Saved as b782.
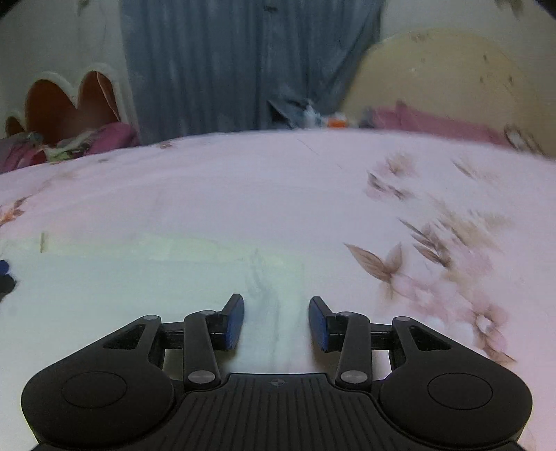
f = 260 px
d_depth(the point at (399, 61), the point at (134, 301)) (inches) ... 33.8
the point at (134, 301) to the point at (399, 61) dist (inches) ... 59.1
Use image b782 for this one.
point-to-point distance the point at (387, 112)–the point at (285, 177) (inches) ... 49.5
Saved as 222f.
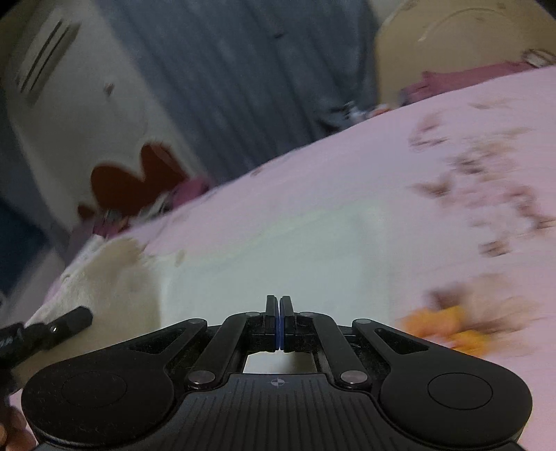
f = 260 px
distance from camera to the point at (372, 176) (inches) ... 11.7
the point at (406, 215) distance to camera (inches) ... 9.0
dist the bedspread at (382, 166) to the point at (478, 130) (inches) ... 6.3
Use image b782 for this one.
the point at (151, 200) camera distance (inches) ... 9.8
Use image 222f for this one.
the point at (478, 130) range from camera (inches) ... 9.9
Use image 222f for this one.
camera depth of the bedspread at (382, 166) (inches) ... 11.8
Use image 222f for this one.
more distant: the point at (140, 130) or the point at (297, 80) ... point at (140, 130)
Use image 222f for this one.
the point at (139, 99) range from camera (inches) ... 52.7
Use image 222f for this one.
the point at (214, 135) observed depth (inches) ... 56.6
